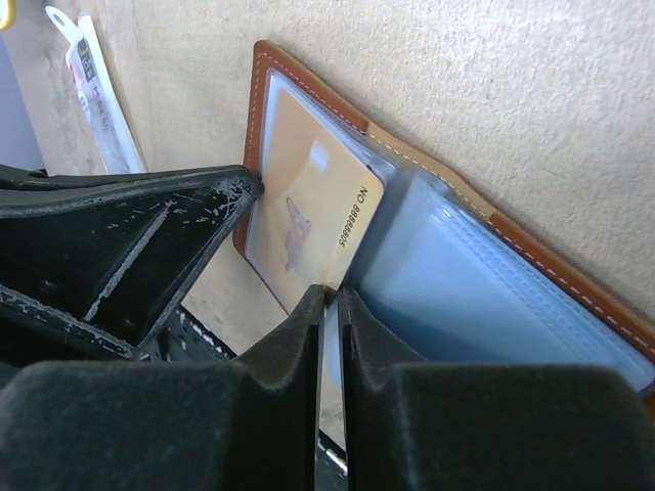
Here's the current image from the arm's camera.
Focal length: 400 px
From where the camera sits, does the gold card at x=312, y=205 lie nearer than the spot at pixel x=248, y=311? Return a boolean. true
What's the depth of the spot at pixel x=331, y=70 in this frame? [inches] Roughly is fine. 5
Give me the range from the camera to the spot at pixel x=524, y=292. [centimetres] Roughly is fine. 10
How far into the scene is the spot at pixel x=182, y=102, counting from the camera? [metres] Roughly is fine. 0.20
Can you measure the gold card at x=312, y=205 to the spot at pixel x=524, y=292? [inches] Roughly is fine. 3
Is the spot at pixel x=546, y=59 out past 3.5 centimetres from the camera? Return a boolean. true
